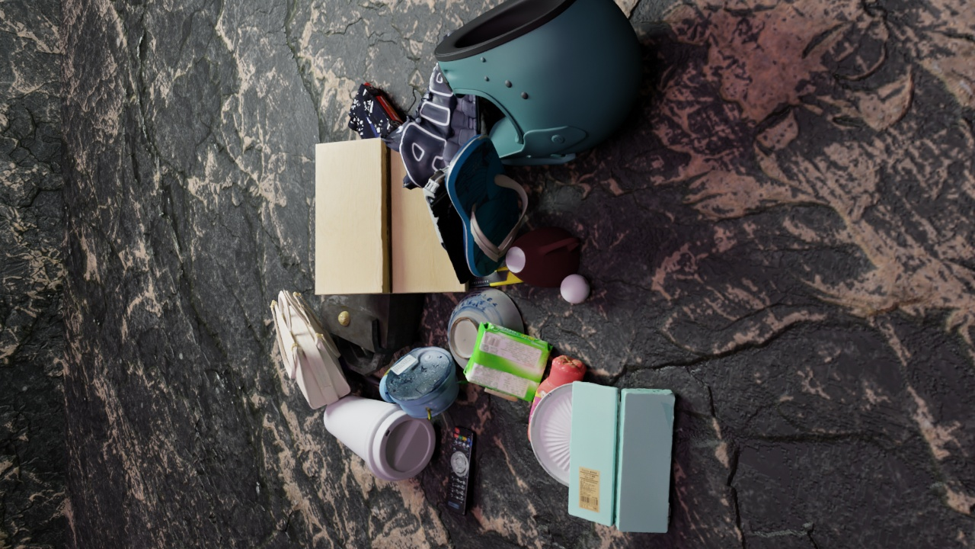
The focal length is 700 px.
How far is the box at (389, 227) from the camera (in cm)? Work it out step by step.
Edge pixels: (379, 139), (379, 293)
Actual size parallel to the image plane ≈ 24.8 cm
Apparent size = 293 − 139 = 154 px
Distance = focal length × actual size / apparent size = 700 × 24.8 / 154 = 112.7 cm
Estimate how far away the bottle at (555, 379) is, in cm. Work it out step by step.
Edge pixels: (585, 365), (527, 434)
Actual size parallel to the image plane ≈ 12.8 cm
Apparent size = √((585 − 527)² + (434 − 365)²) = 90 px
Distance = focal length × actual size / apparent size = 700 × 12.8 / 90 = 99.6 cm
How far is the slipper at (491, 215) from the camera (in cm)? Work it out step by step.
Edge pixels: (468, 142), (501, 265)
Actual size parallel to the image plane ≈ 17.0 cm
Apparent size = √((501 − 468)² + (265 − 142)²) = 127 px
Distance = focal length × actual size / apparent size = 700 × 17.0 / 127 = 93.7 cm
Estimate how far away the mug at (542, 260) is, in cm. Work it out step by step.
Edge pixels: (505, 257), (580, 257)
Actual size parallel to the image plane ≈ 10.4 cm
Apparent size = 580 − 505 = 75 px
Distance = focal length × actual size / apparent size = 700 × 10.4 / 75 = 97.1 cm
